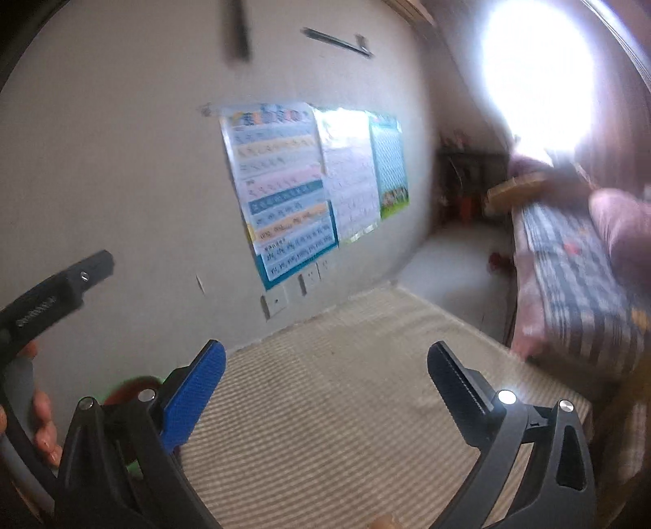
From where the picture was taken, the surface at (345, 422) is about 0.299 m away.
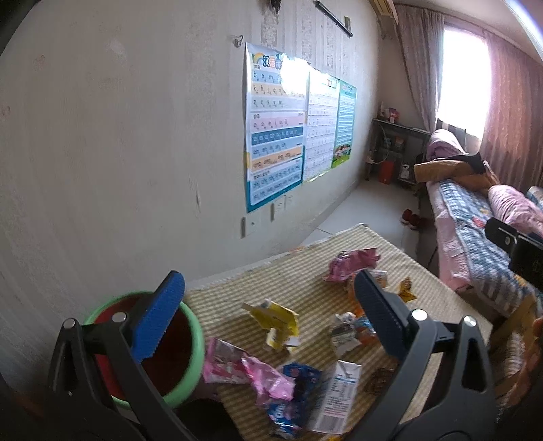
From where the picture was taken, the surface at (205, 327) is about 0.312 m away.
